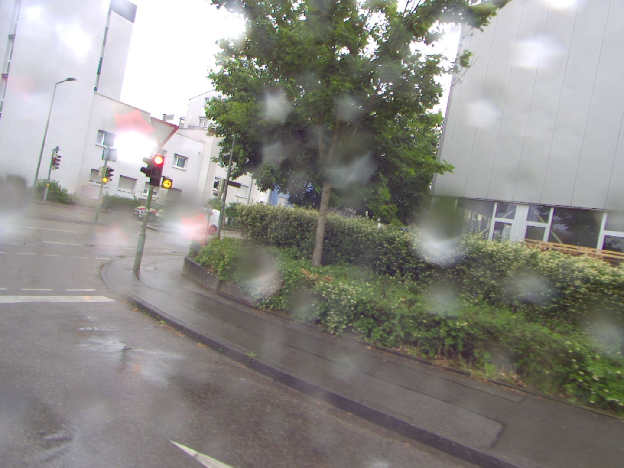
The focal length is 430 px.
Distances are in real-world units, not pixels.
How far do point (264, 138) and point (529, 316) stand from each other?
6501 mm

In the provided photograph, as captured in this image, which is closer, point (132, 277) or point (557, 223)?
point (132, 277)

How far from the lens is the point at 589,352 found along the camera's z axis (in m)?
4.86

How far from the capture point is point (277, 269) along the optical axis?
8232 millimetres

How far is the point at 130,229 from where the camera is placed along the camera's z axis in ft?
83.5

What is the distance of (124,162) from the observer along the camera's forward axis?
38.9 meters

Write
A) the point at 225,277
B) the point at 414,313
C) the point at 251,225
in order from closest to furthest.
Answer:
the point at 414,313 → the point at 225,277 → the point at 251,225

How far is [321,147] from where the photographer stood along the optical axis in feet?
30.5

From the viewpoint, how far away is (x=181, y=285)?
1024 centimetres

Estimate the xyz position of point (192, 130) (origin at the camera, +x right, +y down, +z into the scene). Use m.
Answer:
(-13.17, -11.05, 47.53)

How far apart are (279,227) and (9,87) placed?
29.9m

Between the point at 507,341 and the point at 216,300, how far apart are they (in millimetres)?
5531

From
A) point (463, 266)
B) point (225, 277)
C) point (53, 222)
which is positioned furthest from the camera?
point (53, 222)

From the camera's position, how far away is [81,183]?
119 feet

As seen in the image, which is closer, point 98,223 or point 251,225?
point 251,225

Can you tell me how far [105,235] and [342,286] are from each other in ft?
55.6

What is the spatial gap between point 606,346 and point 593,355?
0.76 meters

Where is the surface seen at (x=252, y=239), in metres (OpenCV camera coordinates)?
(-1.72, 0.16, 12.37)

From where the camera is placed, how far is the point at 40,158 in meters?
30.7

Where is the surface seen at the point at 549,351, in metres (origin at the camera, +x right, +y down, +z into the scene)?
(2.87, 1.37, 5.12)

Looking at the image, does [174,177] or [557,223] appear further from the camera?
[174,177]

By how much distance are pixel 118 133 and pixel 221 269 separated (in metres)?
33.6

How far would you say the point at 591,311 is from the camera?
577cm
